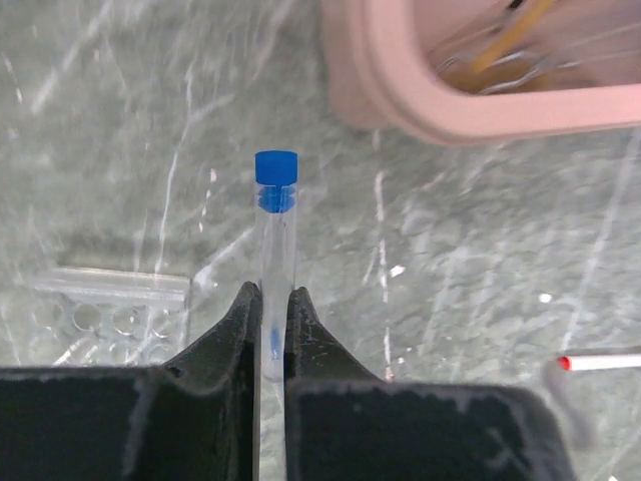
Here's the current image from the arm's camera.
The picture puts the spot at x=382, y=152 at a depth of 27.1 centimeters.
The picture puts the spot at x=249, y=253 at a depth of 25.9 centimeters.
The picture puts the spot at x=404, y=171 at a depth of 27.5 centimeters.
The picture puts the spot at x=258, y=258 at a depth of 26.0 centimeters.
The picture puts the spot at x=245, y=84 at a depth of 24.9 centimeters.
